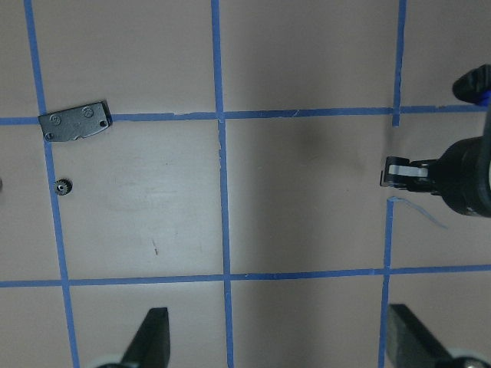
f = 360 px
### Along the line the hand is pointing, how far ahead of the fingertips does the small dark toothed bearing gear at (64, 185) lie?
33.4 cm

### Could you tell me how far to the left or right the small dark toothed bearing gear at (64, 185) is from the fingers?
26.9 cm left

